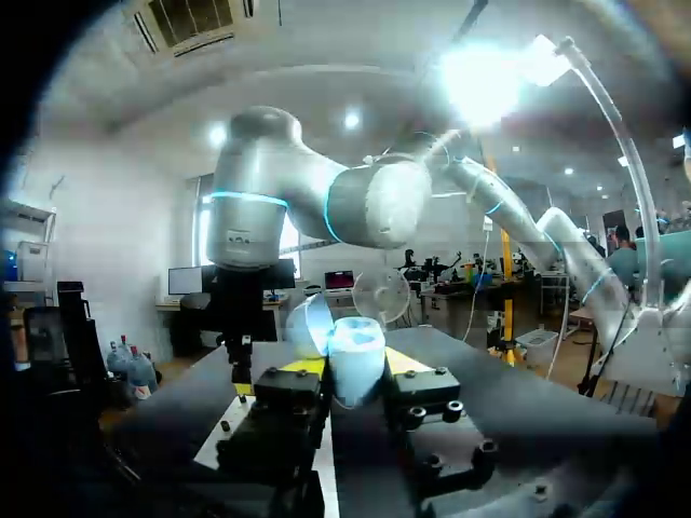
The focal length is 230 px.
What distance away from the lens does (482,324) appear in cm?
154.7

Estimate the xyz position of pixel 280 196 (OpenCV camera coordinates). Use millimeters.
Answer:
(-82, -73, 230)

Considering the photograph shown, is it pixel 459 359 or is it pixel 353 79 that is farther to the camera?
pixel 353 79

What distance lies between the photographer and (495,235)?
278.4 centimetres

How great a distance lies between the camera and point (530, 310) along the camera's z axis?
5.307 feet

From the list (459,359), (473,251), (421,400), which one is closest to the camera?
(421,400)

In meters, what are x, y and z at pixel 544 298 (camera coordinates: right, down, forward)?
(2.060, 0.376, 1.821)

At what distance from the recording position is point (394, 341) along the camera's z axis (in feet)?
1.961

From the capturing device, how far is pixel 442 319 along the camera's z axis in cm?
154.5

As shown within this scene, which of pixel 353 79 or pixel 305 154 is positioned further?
pixel 353 79

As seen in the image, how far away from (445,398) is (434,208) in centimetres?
307.7

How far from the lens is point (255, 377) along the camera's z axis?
389mm

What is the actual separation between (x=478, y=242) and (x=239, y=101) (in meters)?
3.371

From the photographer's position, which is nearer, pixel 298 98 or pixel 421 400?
pixel 421 400

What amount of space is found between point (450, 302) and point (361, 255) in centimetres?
145.7

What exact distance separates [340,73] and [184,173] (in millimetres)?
2451

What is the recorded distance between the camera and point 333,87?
5.282 ft

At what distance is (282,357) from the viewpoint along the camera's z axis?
51.3 cm

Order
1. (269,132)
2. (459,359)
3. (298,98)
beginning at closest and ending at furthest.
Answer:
(269,132) → (459,359) → (298,98)

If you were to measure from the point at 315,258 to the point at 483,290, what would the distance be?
187.9 centimetres

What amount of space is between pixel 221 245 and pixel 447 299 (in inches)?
59.63

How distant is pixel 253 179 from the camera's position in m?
0.205

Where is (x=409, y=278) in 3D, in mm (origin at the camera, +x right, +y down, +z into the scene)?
(434, 121, 1788)
